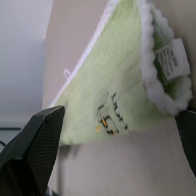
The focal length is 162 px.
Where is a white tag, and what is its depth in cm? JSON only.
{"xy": [172, 61], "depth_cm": 8.2}
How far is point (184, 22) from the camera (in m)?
0.089
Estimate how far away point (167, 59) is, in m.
0.083
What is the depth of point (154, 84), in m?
0.079
